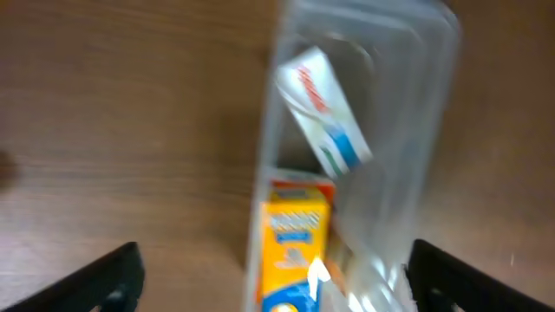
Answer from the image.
> From where this photo was taken, how far away is the container at (408, 148)? Tell me briefly.
33.5 centimeters from the camera.
> what is distance of the spot at pixel (245, 64) to the camera
Tell me briefly.
28.5 centimeters from the camera.
> Depth reading at the spot at pixel (76, 81)? Answer in a sentence.
It's about 26.5 centimeters away.
> I need to know which of the spot at pixel (428, 123) and the spot at pixel (288, 296) is farther from the camera. Answer in a sentence.
The more distant is the spot at pixel (428, 123).
> how far apart the spot at pixel (76, 81) and the container at (408, 148)
Tell me briefly.
roughly 36.0 centimeters
> Which sits closer to the camera, the spot at pixel (424, 139) or the spot at pixel (134, 159), in this frame? Tell me briefly.
Should be the spot at pixel (134, 159).
